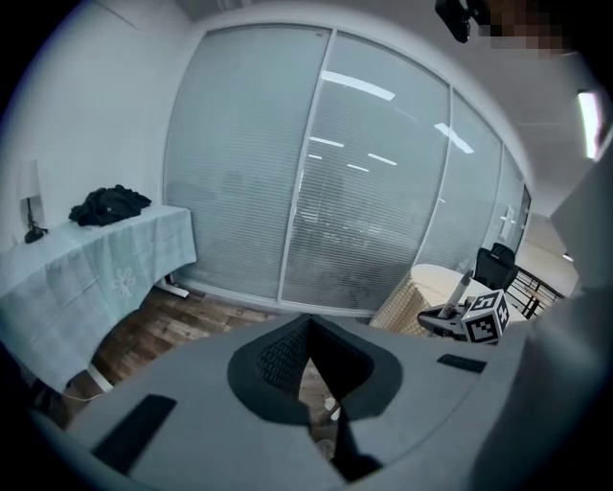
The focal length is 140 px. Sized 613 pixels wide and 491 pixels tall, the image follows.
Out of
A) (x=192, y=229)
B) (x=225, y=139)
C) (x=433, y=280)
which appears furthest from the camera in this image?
(x=192, y=229)

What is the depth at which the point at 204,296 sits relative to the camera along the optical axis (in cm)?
108.0

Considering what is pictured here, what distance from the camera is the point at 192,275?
110.6 cm

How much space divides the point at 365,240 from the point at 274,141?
0.909 m

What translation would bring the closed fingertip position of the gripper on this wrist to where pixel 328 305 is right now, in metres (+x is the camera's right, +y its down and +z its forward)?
(0.169, 0.510, 1.134)

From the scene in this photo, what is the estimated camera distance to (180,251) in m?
0.845

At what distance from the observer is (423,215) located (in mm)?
960

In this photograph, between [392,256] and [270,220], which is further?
[392,256]

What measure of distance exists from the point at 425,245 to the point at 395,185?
2.027ft

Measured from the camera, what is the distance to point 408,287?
60.3 cm

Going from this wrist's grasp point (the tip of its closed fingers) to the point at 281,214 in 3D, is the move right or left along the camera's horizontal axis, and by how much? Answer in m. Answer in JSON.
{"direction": "left", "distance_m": 0.190}

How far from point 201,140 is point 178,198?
45.9 cm

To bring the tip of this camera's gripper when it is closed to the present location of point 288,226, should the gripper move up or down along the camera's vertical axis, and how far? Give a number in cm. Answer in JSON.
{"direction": "up", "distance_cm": 16.6}

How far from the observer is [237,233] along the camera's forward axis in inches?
38.43

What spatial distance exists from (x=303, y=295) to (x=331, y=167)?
101.1 centimetres

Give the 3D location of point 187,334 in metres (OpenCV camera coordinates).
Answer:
(-0.836, 0.628, 0.724)

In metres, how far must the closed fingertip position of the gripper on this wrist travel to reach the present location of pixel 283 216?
0.889

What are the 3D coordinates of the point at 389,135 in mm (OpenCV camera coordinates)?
(541, -722, 761)

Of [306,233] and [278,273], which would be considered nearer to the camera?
[306,233]

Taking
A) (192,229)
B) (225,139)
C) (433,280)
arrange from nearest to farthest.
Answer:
(433,280) < (225,139) < (192,229)

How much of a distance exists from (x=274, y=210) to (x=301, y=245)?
0.303 metres

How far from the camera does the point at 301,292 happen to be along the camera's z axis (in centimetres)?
118.1

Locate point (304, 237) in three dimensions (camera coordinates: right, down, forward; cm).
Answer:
(-3.1, -4.2, 100.5)

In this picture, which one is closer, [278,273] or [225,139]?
[225,139]

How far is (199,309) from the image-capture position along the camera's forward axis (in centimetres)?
94.8

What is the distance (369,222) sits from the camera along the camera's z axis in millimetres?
977

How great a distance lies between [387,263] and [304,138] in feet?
3.625
